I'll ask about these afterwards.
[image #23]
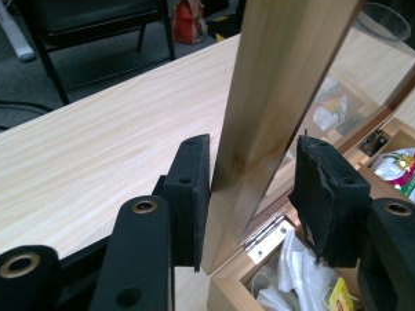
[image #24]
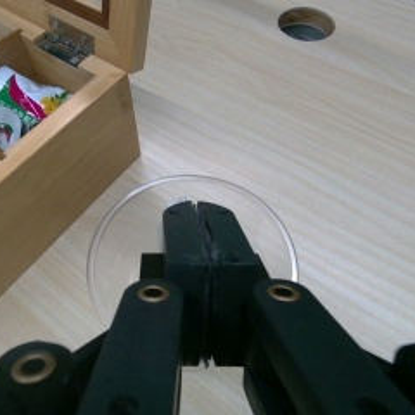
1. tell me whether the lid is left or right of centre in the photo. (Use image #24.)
left
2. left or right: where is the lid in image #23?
right
